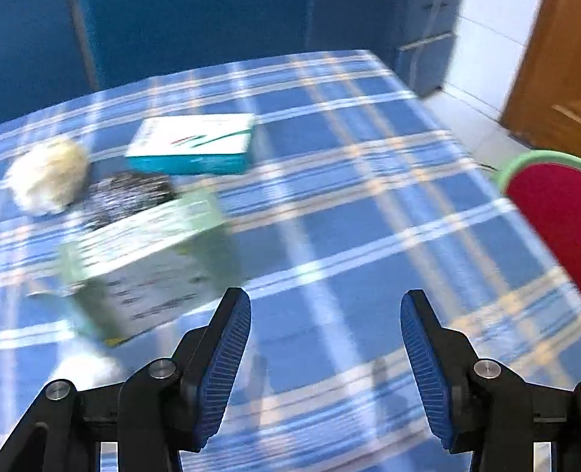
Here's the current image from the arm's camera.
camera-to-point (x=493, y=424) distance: 6 centimetres
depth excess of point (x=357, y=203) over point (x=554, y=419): 18 centimetres
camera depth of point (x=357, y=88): 33 centimetres
